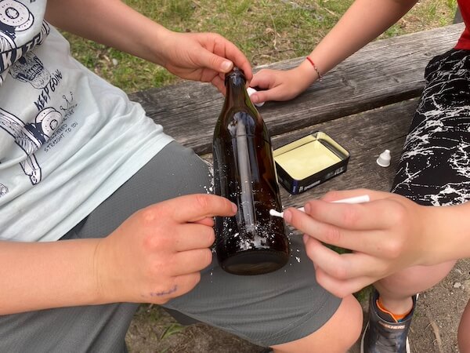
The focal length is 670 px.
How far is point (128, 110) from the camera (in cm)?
85.5
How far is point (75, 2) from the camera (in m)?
0.87
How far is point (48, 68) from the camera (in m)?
0.80
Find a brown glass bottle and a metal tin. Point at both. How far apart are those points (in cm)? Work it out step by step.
Brown glass bottle: at (246, 187), depth ≈ 75.2 cm
Metal tin: at (309, 161), depth ≈ 93.6 cm
Gap in the image plane ≈ 9.7 cm
Depth gap = 93.6 - 75.2 = 18.4 cm
Distance = sqrt(gap in the image plane^2 + depth gap^2) = sqrt(9.7^2 + 18.4^2) = 20.8 cm
